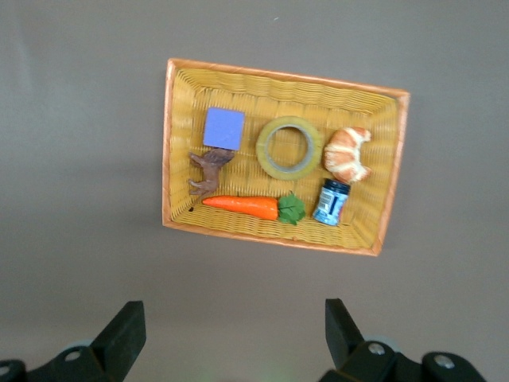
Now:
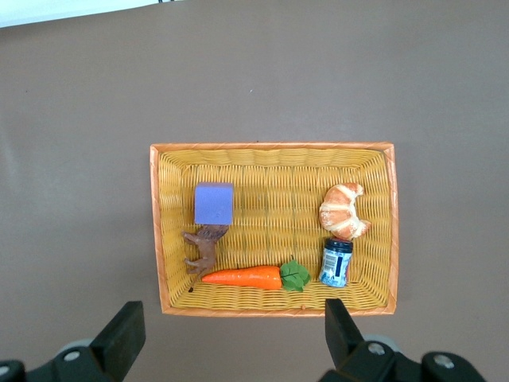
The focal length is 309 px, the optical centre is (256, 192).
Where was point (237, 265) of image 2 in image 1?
[238, 193]
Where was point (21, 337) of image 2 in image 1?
[30, 232]
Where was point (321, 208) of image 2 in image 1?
[326, 148]
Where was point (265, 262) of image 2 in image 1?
[264, 193]
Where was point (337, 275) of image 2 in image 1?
[330, 213]
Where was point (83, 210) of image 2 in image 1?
[94, 119]
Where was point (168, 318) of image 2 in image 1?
[167, 232]
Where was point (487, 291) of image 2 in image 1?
[466, 250]
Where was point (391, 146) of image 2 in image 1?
[407, 94]
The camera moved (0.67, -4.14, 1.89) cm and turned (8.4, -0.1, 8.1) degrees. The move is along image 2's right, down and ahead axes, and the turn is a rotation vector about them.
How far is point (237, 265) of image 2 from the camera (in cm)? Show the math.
Same point in image 1: (238, 193)
Lens distortion: small
With the camera's turn undone = (238, 193) rotated by (-8.4, 0.1, -8.1) degrees = (242, 241)
Shift in y = 241 − 265 = -24 px
Pixels from centre = 241 − 192 = 49 px
Depth = (focal length × move down − pixels from centre × move ahead) / shift = (309 × (-4.14) − 49 × 1.89) / (-24) = (-1279.26 − 92.61) / (-24) = -1371.87 / (-24) = 57.2 cm
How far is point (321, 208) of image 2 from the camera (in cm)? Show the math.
Same point in image 1: (326, 148)
Lens distortion: small
With the camera's turn undone = (326, 148) rotated by (-8.4, 0.1, -8.1) degrees = (322, 184)
Shift in y = 184 − 208 = -24 px
Pixels from centre = 184 − 192 = -8 px
Depth = (focal length × move down − pixels from centre × move ahead) / shift = (309 × (-4.14) − (-8) × 1.89) / (-24) = (-1279.26 − (-15.12)) / (-24) = -1264.14 / (-24) = 52.7 cm
